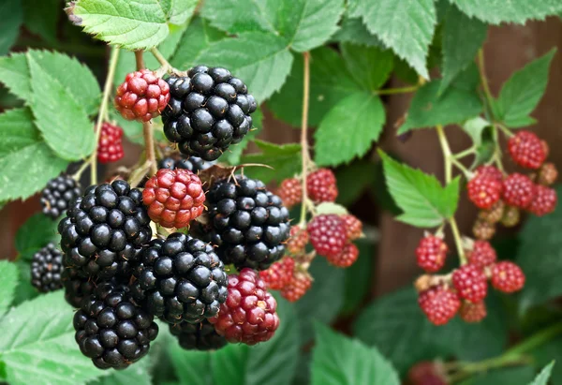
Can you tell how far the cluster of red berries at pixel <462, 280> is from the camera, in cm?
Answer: Estimated at 31.3 cm.
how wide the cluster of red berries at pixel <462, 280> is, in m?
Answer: Looks like 0.034 m.
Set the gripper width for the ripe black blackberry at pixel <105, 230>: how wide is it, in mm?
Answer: Close to 23 mm.
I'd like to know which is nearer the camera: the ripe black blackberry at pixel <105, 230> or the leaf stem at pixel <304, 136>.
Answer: The ripe black blackberry is closer to the camera.
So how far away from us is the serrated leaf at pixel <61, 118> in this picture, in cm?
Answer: Depth: 29.6 cm.
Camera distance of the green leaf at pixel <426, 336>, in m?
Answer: Roughly 0.411 m from the viewpoint.
